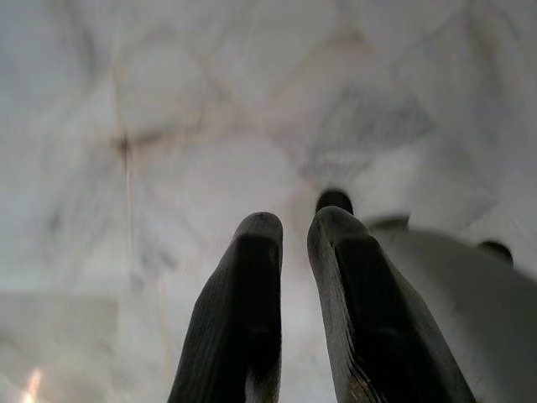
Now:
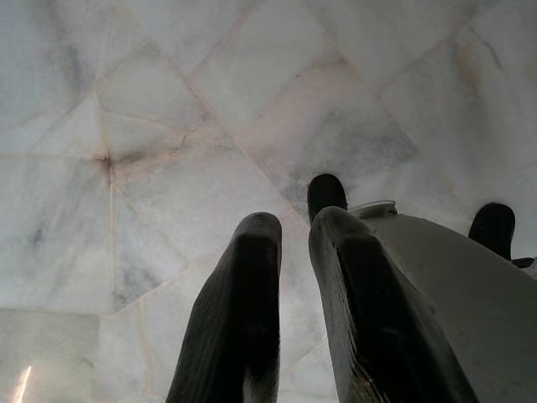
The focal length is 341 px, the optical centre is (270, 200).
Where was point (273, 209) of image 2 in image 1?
[290, 188]
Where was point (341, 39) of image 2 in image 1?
[355, 14]
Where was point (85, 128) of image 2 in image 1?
[101, 111]
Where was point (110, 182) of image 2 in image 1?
[127, 164]
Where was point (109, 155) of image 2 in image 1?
[125, 137]
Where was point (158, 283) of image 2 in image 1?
[176, 265]
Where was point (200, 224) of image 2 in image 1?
[217, 204]
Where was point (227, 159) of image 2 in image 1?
[244, 138]
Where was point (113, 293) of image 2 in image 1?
[131, 276]
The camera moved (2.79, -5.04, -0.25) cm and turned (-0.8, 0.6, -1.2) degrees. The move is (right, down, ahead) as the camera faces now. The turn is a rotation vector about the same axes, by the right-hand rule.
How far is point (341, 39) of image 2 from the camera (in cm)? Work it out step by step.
Same point in image 1: (355, 14)
Lens distortion: small
With the camera's turn undone = (355, 14) rotated by (0.8, -0.6, 1.2) degrees = (356, 10)
Shift in y = 10 − 39 = -29 px
Pixels from centre = 10 − 200 = -190 px
Depth = (focal length × move down − pixels from centre × move ahead) ÷ shift = (341 × (-5.04) − (-190) × (-0.25)) ÷ (-29) = (-1718.64 − 47.5) ÷ (-29) = -1766.14 ÷ (-29) = 60.9 cm
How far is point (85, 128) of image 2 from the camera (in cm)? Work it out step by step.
Same point in image 1: (101, 111)
Lens distortion: small
With the camera's turn undone = (101, 111) rotated by (0.8, -0.6, 1.2) degrees = (98, 102)
Shift in y = 102 − 128 = -26 px
Pixels from centre = 102 − 200 = -98 px
Depth = (focal length × move down − pixels from centre × move ahead) ÷ shift = (341 × (-5.04) − (-98) × (-0.25)) ÷ (-26) = (-1718.64 − 24.5) ÷ (-26) = -1743.14 ÷ (-26) = 67.0 cm
